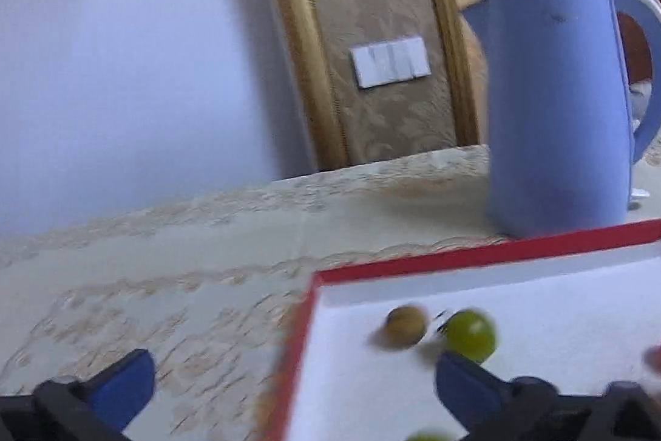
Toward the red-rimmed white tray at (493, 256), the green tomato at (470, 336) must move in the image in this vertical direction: up.
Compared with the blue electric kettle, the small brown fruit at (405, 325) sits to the left in the photo.
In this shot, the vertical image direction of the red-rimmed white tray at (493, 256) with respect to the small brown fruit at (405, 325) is up.
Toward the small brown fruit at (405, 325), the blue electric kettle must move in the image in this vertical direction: down.
